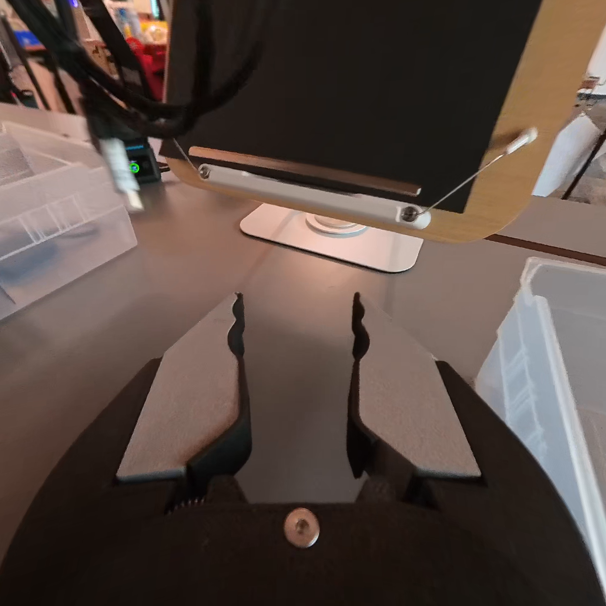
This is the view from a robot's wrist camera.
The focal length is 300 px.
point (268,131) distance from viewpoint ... 27 centimetres.
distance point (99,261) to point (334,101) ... 29 centimetres.
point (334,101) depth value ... 25 centimetres.
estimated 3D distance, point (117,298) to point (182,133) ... 20 centimetres.
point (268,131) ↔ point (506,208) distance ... 20 centimetres.
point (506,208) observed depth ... 23 centimetres.
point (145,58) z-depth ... 213 centimetres.
